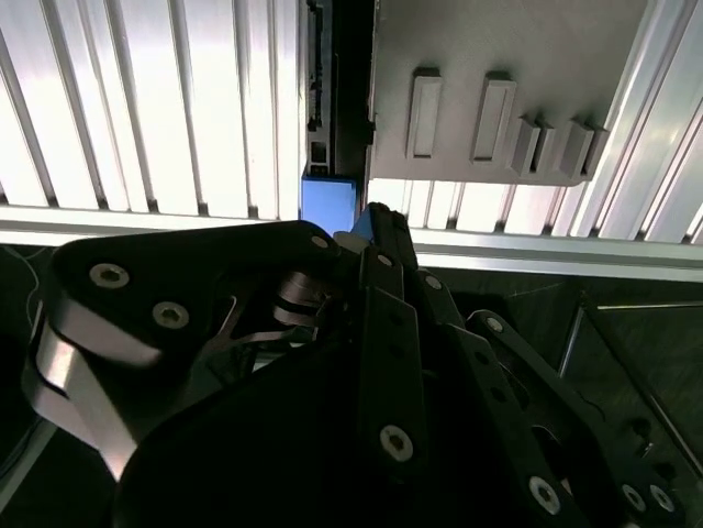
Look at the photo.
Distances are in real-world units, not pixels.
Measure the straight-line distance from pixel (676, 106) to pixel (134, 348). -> About 366 mm.
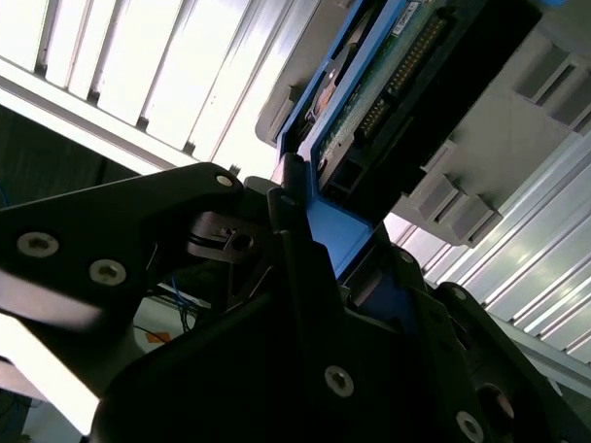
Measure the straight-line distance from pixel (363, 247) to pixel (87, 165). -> About 1317 mm.
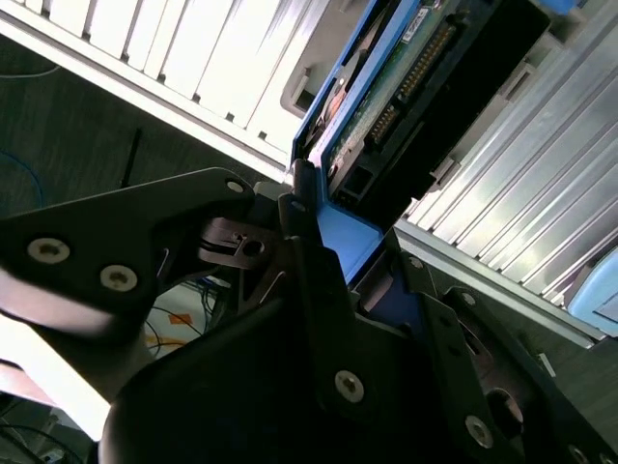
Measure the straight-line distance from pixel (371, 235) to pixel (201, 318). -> About 1466 mm.
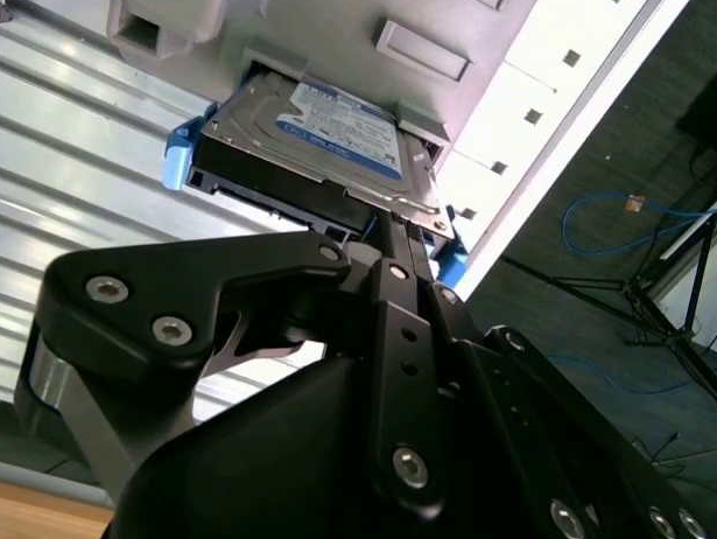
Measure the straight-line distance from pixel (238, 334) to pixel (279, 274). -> About 16 mm.
